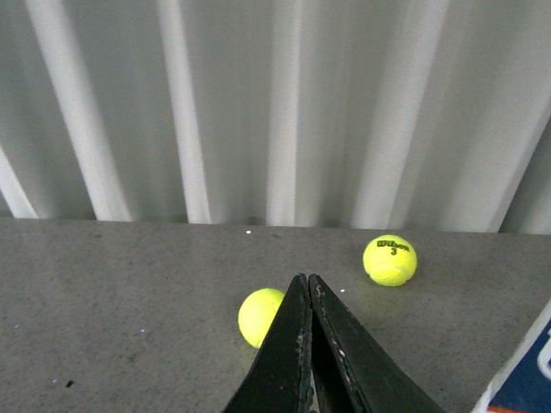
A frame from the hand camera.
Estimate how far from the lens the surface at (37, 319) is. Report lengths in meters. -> The surface at (37, 319) sits about 0.445 m away.
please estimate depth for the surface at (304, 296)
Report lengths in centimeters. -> It's 8.8 cm away.
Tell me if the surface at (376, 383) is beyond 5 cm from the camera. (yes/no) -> Yes.
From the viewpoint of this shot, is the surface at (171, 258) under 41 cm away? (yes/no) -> No.
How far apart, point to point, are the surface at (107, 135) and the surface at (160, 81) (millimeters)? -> It comes to 109 mm.
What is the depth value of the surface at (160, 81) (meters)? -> Estimated at 0.509 m.
